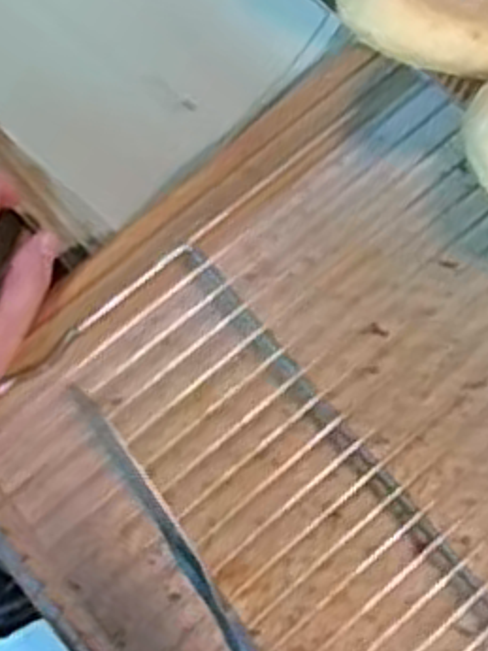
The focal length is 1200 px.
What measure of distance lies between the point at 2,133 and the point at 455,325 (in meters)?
0.253

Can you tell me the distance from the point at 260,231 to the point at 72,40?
5.72 inches

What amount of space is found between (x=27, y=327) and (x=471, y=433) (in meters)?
0.223

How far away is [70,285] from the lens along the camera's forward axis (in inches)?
23.34

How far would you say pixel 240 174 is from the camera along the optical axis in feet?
1.956

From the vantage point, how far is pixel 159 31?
24.90 inches

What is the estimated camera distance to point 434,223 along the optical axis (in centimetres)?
62.3

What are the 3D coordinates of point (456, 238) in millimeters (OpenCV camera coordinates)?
(111, -45, 620)

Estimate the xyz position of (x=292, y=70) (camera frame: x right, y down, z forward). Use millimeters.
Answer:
(25, -133, 617)

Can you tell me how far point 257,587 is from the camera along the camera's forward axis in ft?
1.924

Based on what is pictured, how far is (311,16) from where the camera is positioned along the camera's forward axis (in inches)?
24.28

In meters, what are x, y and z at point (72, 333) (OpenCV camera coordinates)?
(-0.082, 0.003, 0.592)

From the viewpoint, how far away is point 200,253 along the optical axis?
1.947ft

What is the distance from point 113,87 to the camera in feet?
2.086

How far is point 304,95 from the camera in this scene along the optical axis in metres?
0.609
